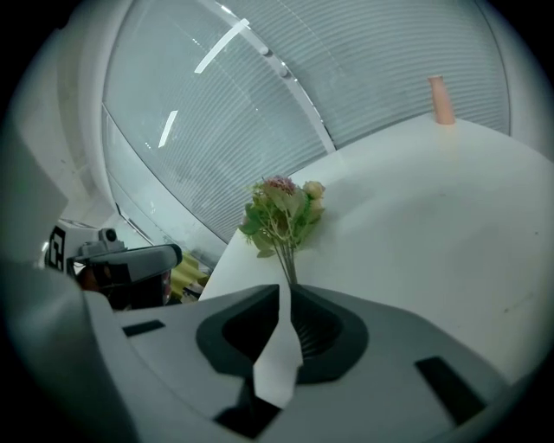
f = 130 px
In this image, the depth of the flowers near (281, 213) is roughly 18.8 cm.
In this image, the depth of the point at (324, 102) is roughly 35.4 cm.
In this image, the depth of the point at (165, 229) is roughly 140.4 cm.
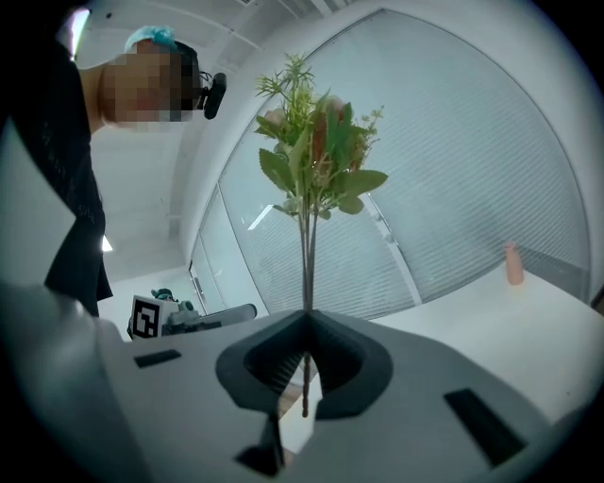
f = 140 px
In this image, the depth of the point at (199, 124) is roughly 147.7 cm.
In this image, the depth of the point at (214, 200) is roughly 149.0 cm.
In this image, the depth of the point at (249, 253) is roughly 117.5 cm.
